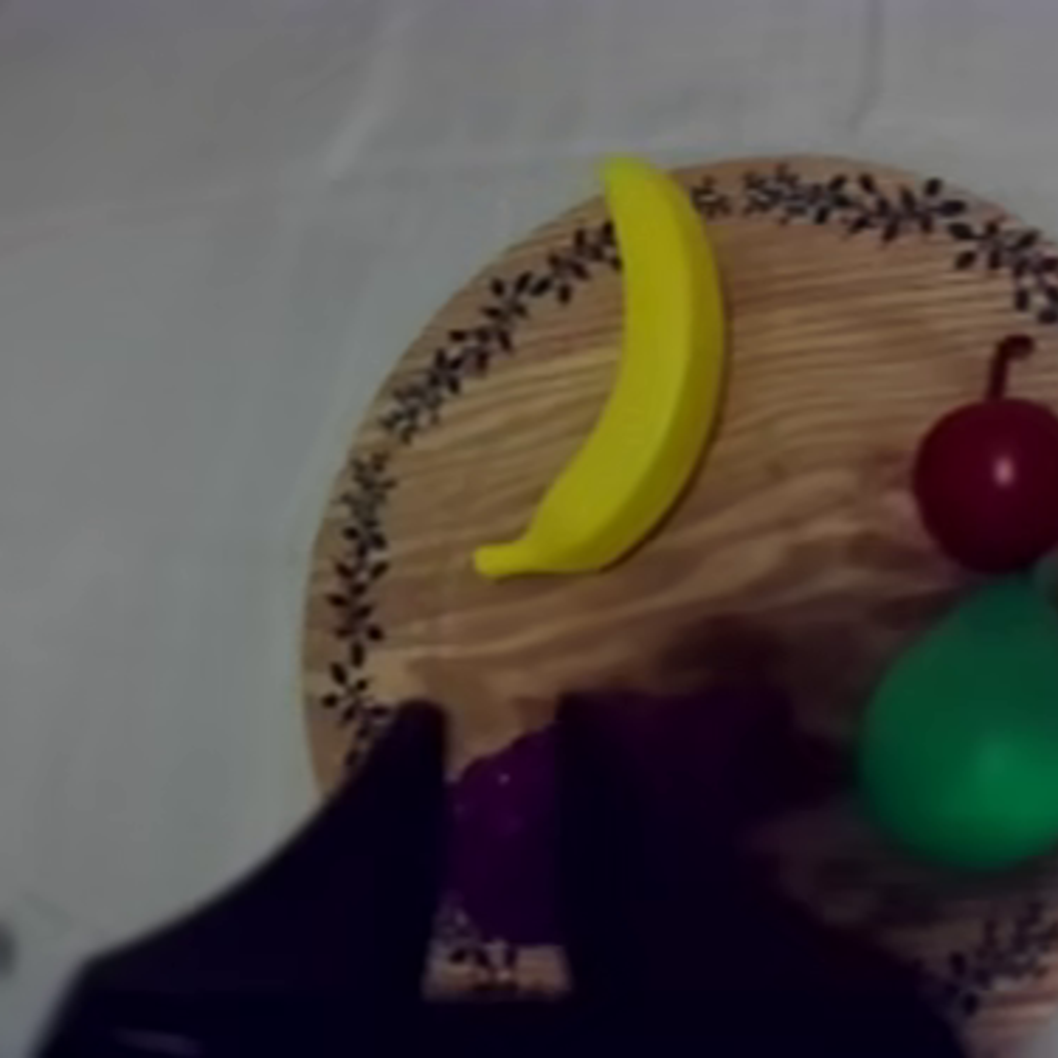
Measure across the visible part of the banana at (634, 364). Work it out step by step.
Physical span ~ 12.6 cm
Edge pixels: (566, 573), (689, 202)
Apparent span = sqrt((689 - 566)**2 + (573 - 202)**2) = 391 px
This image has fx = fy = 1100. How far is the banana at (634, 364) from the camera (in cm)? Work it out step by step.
Depth = focal length * physical span / apparent span = 1100 * 12.6 / 391 = 35.4 cm
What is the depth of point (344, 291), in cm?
44.3
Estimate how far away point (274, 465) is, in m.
0.435
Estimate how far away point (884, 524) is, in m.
0.322
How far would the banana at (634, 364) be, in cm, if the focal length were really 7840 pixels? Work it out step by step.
Depth = focal length * physical span / apparent span = 7840 * 12.6 / 391 = 252.6 cm
